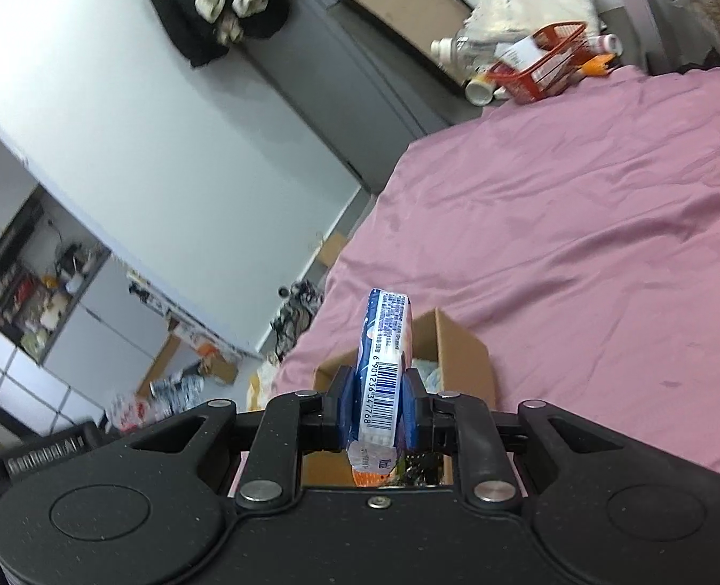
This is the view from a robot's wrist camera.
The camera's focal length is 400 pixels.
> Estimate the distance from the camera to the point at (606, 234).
31.8 centimetres
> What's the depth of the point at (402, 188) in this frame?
67.1 centimetres
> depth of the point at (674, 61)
59.9 centimetres
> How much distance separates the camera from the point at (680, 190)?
27.0 centimetres
